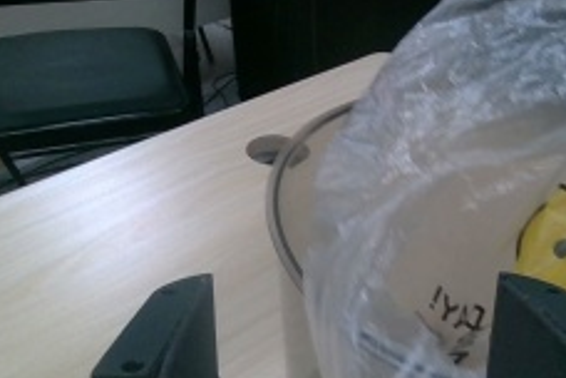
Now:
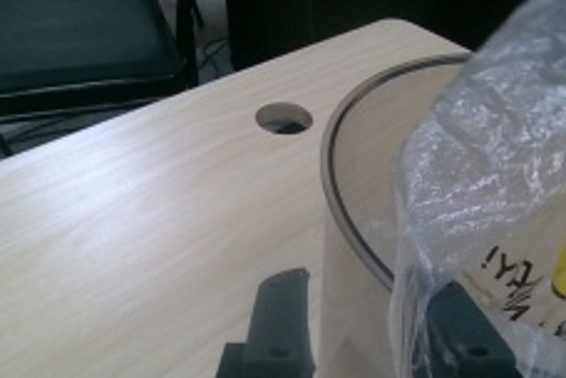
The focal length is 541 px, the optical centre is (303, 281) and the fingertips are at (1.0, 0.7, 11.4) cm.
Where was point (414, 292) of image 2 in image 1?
[330, 312]
